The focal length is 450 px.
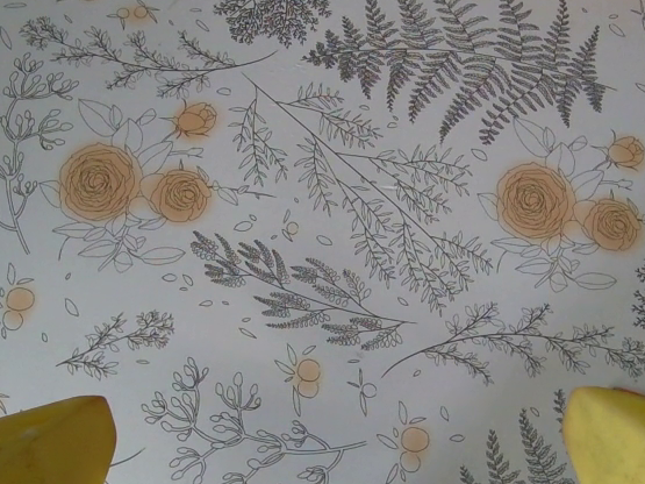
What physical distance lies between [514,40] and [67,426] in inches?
10.20

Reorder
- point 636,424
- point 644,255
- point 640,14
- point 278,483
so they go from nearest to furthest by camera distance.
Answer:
point 636,424
point 278,483
point 644,255
point 640,14

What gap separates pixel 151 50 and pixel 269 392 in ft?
0.597

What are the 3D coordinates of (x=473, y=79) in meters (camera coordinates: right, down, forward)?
(0.079, -0.085, 0.236)

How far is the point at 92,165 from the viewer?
0.224m

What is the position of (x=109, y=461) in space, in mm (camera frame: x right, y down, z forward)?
(-45, 46, 95)

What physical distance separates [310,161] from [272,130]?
0.025m

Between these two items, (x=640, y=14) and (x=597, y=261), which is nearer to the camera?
(x=597, y=261)

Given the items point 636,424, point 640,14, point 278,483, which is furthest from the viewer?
point 640,14

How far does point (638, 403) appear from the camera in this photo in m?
0.081

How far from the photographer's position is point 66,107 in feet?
0.752

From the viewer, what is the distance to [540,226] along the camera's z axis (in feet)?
0.732

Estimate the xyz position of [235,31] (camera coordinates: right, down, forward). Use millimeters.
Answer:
(-46, -110, 238)

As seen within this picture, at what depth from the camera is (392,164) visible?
227 mm

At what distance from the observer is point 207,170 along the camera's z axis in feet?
0.738

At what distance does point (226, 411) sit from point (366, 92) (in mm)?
170

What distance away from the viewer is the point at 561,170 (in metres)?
0.228

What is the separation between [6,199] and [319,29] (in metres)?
0.178

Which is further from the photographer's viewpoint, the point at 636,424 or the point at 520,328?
the point at 520,328

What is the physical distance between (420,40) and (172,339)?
0.645 ft

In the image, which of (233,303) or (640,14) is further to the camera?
(640,14)

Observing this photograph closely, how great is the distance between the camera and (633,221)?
22.4 cm

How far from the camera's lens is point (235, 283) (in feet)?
0.708
